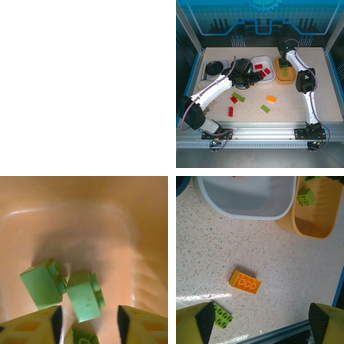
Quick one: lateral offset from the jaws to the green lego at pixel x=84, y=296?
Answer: 0.4 cm left
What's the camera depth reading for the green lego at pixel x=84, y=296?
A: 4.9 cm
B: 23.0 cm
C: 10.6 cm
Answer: C
